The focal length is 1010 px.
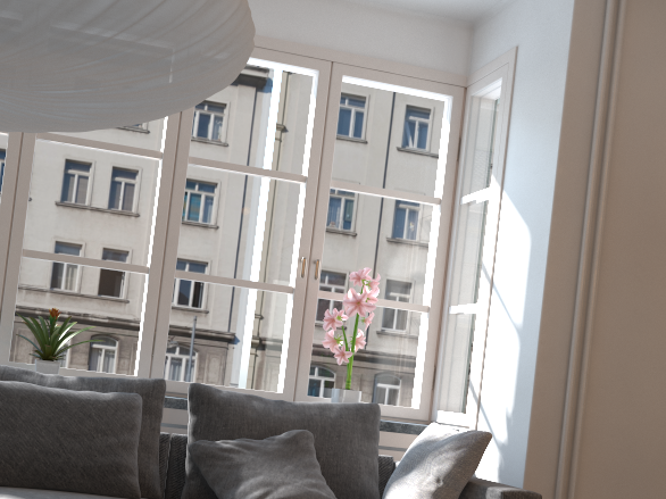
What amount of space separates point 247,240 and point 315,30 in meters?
53.4

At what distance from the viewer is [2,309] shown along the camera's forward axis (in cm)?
431

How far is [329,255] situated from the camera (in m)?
55.4

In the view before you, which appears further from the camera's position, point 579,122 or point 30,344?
point 30,344

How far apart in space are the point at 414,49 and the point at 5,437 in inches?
109

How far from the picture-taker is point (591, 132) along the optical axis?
13.8ft

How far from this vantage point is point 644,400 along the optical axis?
4.16 metres

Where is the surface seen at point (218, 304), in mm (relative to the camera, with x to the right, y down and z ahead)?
(-6567, 3126, 57511)

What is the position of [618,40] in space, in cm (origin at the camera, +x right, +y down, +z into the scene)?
(114, -83, 425)

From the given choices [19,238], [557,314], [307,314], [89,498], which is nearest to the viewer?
[89,498]

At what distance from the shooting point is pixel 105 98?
2148mm

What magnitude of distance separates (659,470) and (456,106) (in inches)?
78.4

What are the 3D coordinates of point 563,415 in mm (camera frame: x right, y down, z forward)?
(913, 663, 4040)

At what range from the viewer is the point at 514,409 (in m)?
4.13

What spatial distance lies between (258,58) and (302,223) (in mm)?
794

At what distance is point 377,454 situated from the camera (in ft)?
13.5

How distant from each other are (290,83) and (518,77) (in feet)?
174

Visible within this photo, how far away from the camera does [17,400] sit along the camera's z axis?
356cm

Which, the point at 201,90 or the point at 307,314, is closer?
the point at 201,90

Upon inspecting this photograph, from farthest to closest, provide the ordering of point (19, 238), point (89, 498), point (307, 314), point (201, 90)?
point (307, 314), point (19, 238), point (89, 498), point (201, 90)

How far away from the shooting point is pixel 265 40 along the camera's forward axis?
4819 mm

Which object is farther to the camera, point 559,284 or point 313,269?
point 313,269

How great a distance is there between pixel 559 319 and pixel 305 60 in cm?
175
